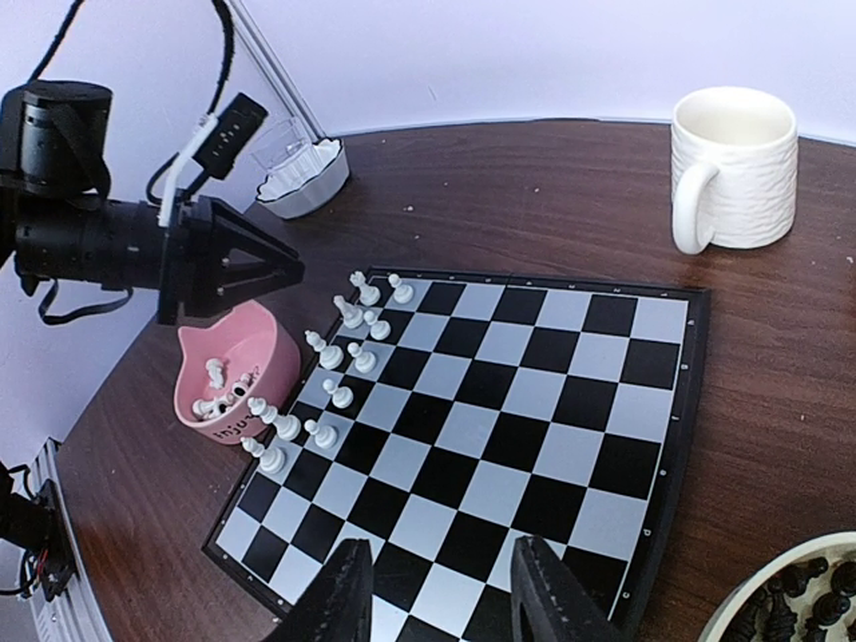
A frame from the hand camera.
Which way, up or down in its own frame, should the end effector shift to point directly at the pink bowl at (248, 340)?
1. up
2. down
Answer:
2
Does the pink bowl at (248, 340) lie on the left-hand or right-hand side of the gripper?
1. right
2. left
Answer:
2
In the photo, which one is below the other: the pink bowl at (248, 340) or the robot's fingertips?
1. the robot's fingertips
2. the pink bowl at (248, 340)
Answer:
1
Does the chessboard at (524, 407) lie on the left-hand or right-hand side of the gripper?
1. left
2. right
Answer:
2
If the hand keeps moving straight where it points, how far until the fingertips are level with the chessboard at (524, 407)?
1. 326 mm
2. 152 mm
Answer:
2
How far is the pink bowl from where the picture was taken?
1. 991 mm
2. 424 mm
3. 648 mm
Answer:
2
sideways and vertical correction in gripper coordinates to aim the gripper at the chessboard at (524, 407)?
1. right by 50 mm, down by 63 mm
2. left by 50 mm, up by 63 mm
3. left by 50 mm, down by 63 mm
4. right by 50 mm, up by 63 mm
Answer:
1
